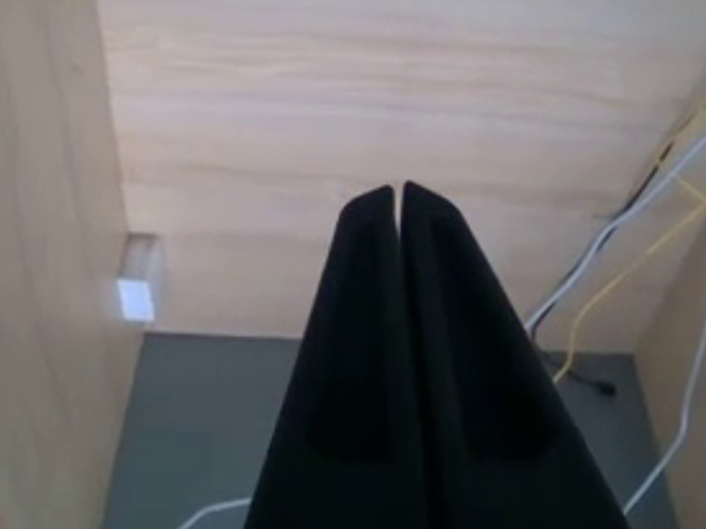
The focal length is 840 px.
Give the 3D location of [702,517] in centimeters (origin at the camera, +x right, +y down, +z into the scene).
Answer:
(41.9, 30.4, 104.4)

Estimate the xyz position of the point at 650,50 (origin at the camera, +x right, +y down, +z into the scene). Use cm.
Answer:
(31.3, -22.4, 90.4)

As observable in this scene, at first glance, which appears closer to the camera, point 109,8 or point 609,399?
point 109,8

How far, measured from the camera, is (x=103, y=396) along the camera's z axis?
1001 mm

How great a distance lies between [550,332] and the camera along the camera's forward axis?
124.6 centimetres

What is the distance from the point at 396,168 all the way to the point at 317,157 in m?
0.10

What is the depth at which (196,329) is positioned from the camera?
48.54 inches

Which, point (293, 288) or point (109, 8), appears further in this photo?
point (293, 288)

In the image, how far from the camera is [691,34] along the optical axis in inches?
35.09

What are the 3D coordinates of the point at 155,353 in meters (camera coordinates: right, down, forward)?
(-0.276, 0.126, 1.199)

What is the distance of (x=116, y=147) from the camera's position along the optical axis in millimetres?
968

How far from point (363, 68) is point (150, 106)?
23.8 cm

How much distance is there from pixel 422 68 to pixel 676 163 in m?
0.32

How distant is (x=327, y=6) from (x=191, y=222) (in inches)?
13.70

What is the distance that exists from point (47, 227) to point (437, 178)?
48.7 centimetres

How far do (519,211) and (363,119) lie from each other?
0.809ft

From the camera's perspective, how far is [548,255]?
113.8 cm

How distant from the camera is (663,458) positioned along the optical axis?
113.4 cm

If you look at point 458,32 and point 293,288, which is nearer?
point 458,32

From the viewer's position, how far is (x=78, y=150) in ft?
2.64

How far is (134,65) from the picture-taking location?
2.944ft
